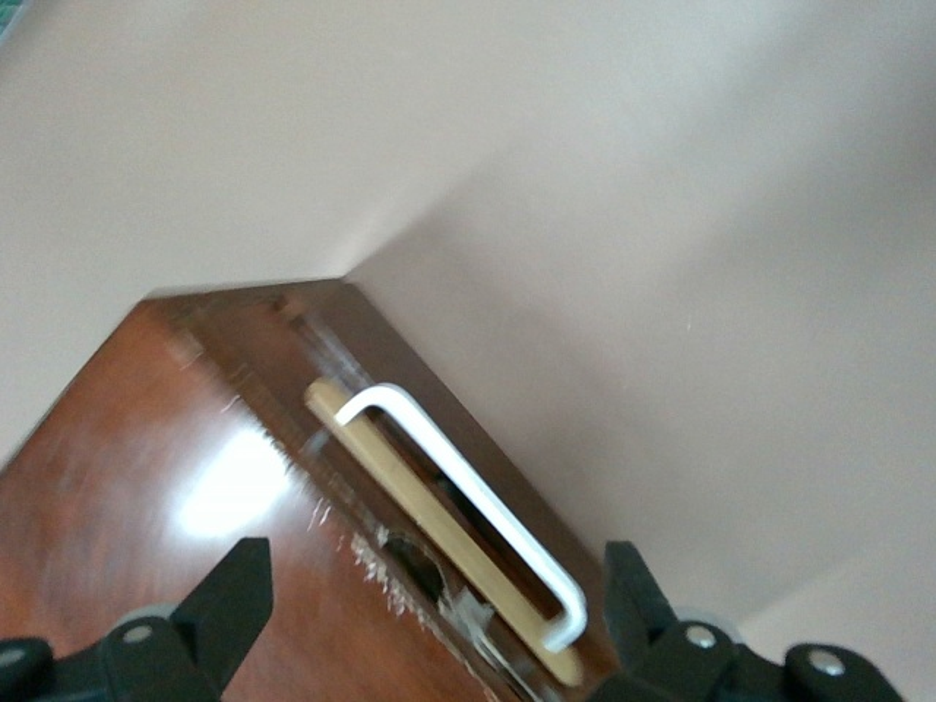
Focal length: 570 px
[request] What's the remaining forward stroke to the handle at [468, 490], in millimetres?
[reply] approx. 124 mm
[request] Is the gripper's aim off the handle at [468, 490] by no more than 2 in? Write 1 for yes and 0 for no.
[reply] 1
